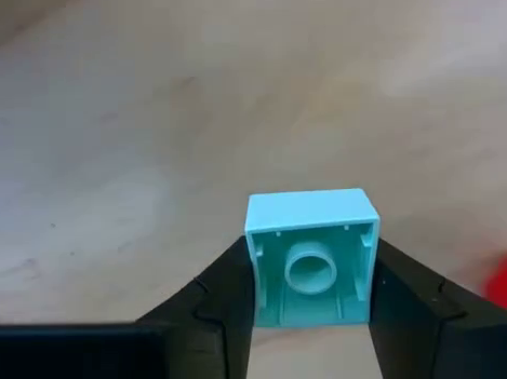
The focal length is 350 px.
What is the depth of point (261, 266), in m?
0.090
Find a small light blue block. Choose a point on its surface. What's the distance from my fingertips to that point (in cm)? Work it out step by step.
Where the fingertips would meet: pixel (309, 249), depth ~ 11.0 cm
Small light blue block: pixel (310, 228), depth ~ 9.1 cm
Forward = object depth - fingertip depth = 9.1 - 11.0 = -1.9 cm
Right of the fingertips ~ -0.1 cm
Down from the fingertips ~ -0.9 cm
Distance = sqrt(forward**2 + right**2 + down**2) = sqrt((-1.9)**2 + (-0.1)**2 + (-0.9)**2) = 2.1 cm
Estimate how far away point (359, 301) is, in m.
0.094
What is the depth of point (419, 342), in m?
0.067
